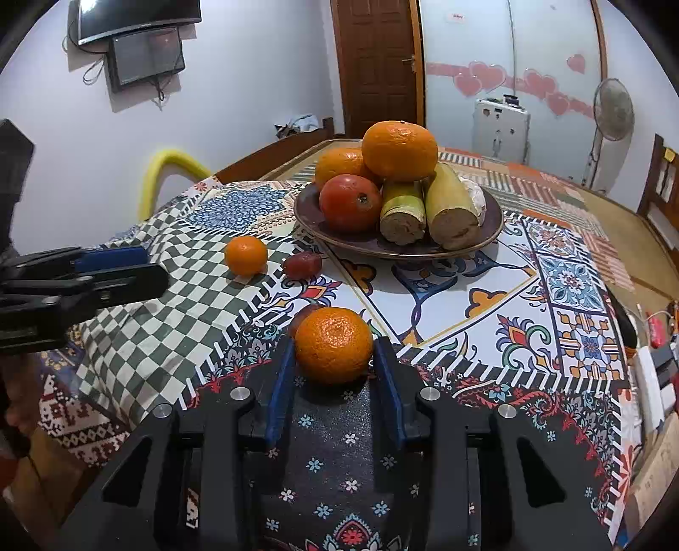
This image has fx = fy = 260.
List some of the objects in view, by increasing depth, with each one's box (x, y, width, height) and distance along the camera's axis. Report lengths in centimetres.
- dark red grape: [287, 304, 36, 35]; 15.8 cm
- dark red grape: [282, 251, 40, 29]; 18.3 cm
- brown plate: [294, 184, 209, 76]; 23.1 cm
- brown wooden chair: [215, 118, 120, 65]; 85.6 cm
- yellow tube: [138, 150, 75, 71]; 99.0 cm
- white suitcase: [472, 96, 58, 68]; 116.3 cm

